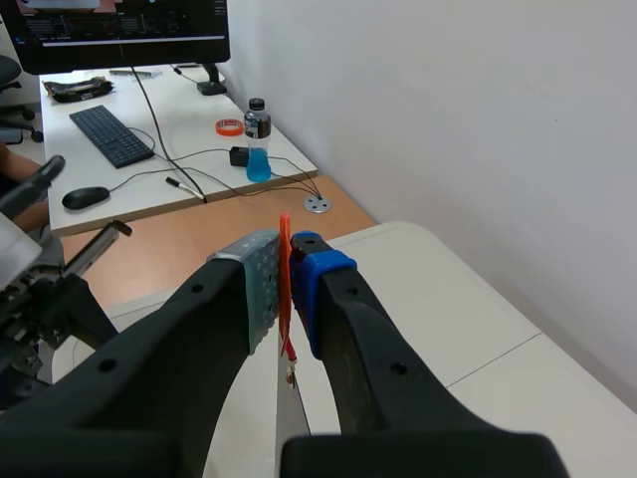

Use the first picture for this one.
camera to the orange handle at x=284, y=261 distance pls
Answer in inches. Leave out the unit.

4.9

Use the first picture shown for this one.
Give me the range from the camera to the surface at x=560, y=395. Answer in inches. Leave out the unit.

17.1

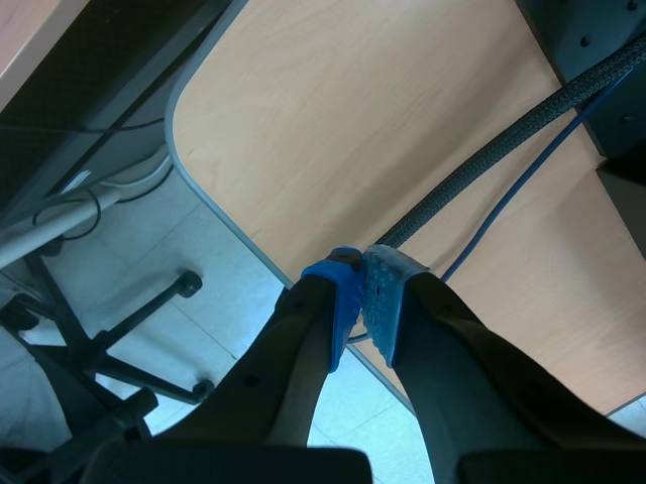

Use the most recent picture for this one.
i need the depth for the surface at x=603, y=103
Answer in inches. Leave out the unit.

10.2

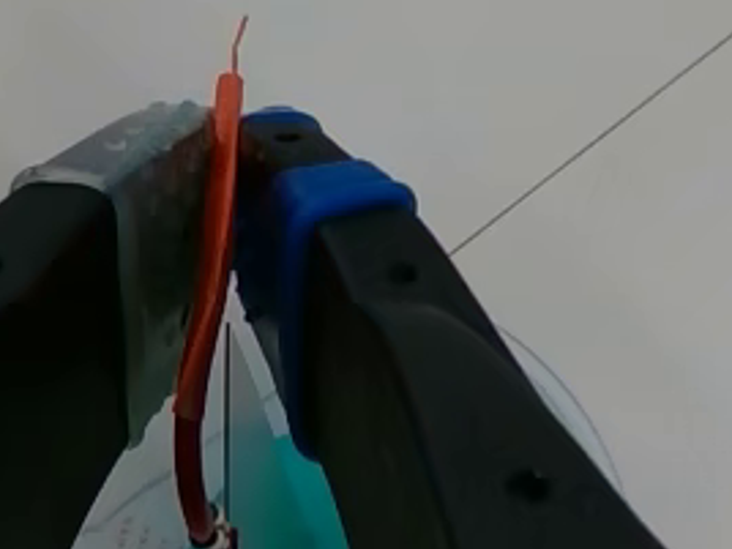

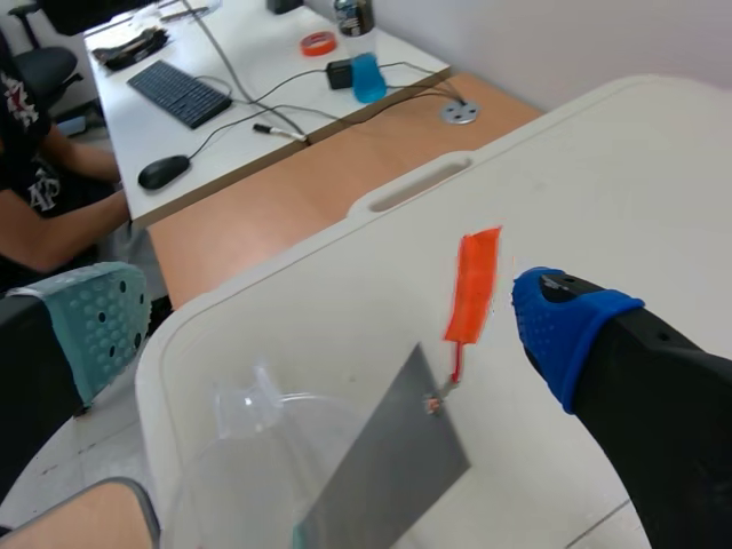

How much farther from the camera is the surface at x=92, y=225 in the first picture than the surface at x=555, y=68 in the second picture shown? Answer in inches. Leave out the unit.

25.4

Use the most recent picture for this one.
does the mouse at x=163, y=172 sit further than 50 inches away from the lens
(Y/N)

N

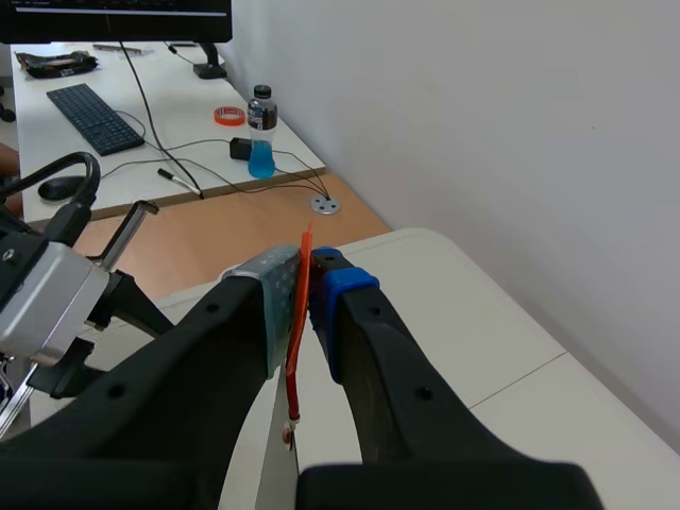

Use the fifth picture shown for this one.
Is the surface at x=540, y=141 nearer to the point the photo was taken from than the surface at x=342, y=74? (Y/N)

Y

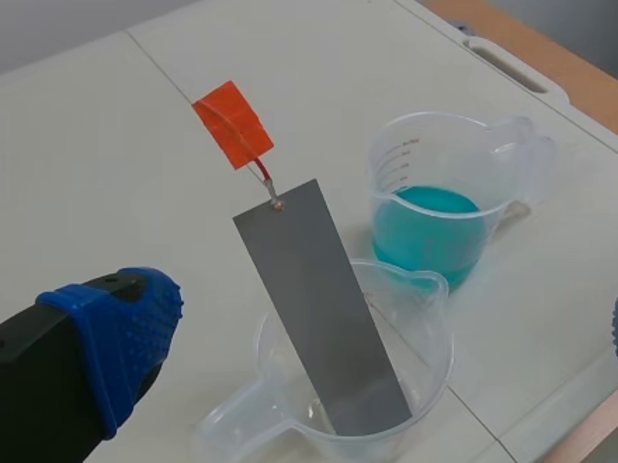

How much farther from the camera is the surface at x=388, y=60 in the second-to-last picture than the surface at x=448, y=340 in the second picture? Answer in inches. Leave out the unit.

29.7

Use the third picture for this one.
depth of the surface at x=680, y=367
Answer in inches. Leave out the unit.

10.5

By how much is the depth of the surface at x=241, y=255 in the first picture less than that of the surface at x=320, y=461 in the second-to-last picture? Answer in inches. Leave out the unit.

10.7

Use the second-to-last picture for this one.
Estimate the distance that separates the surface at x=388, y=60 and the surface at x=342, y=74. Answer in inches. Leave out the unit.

7.0

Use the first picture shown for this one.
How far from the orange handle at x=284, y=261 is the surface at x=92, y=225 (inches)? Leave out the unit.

37.1

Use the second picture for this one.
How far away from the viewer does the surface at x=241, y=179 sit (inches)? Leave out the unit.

11.4

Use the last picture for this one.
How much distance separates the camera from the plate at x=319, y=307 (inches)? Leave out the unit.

10.9

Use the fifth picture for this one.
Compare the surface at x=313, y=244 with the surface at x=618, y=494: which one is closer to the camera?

surface at x=618, y=494

